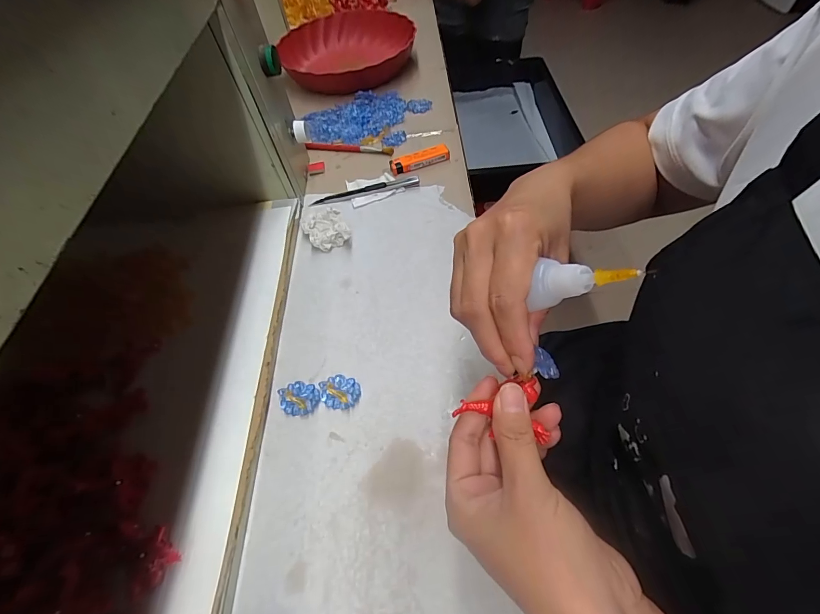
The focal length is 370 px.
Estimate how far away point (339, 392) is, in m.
0.326
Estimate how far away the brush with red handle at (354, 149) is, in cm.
54.4
